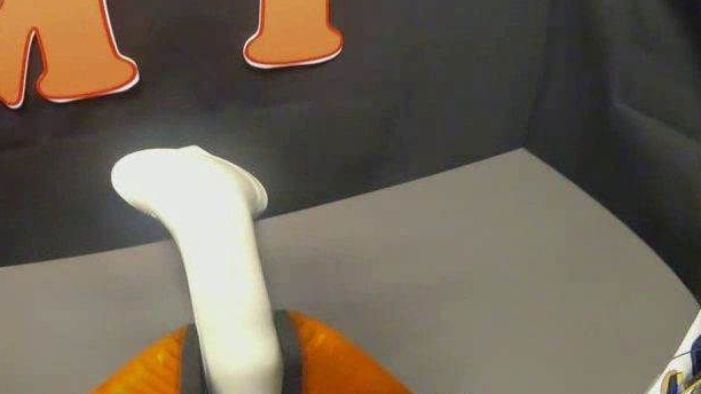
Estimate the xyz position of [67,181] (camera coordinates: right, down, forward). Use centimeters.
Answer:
(-47.4, -2.6, 50.3)

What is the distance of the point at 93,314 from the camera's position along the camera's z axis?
189 mm

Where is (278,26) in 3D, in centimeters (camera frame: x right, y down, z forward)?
(-9.7, -30.3, 52.1)

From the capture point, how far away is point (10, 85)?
356 millimetres

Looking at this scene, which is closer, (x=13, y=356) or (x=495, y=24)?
(x=13, y=356)

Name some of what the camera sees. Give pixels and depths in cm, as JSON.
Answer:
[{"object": "grey table", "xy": [477, 268], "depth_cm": 26.7}]

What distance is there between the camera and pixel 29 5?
0.30 metres

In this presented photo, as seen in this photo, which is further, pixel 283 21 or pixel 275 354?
pixel 283 21

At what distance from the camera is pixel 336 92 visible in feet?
2.12

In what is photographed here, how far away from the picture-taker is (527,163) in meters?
0.43

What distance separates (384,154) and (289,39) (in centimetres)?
35.4

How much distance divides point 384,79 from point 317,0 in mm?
214

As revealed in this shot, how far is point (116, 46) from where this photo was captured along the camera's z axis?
0.42 meters

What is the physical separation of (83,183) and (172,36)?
13.07 inches

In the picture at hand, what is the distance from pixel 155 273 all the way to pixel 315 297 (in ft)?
0.38

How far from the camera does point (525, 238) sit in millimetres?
302

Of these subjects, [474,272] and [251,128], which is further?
[251,128]

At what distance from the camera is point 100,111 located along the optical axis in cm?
46.6
